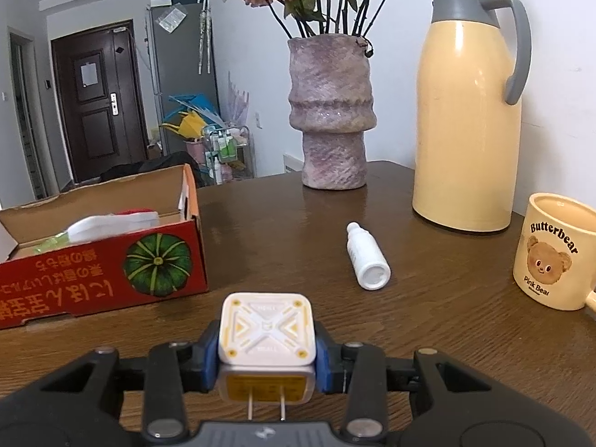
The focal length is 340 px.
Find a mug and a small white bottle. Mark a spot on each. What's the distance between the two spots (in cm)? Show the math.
Mug: at (552, 282), depth ≈ 21.1 cm
Small white bottle: at (372, 270), depth ≈ 27.3 cm
Offset in the image plane ≈ 15.5 cm
Depth offset = 27.3 - 21.1 = 6.2 cm
Straight-line distance = √(offset in the image plane² + depth offset²) = √(15.5² + 6.2²) = 16.7 cm
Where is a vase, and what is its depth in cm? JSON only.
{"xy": [332, 99], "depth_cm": 44.2}
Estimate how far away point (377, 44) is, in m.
0.704
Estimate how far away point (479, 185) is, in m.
0.329
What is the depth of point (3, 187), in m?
2.182
